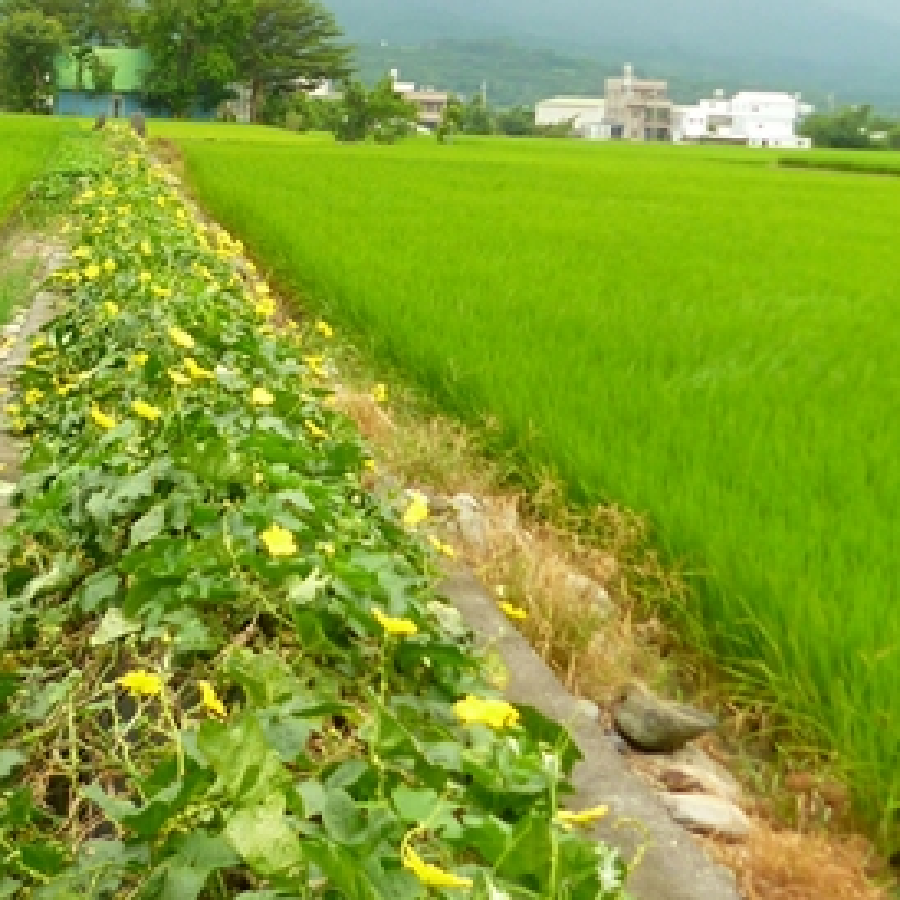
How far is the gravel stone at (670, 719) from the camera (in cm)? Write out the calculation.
Edge pixels: (619, 696), (714, 731)
Physical size ≈ 20.8 cm
Size in the image = √((714 - 619)² + (731 - 696)²) = 101 px
Focal length ≈ 1420 px
Depth = focal length · physical size / size in the image = 1420 · 20.8 / 101 = 292.4 cm
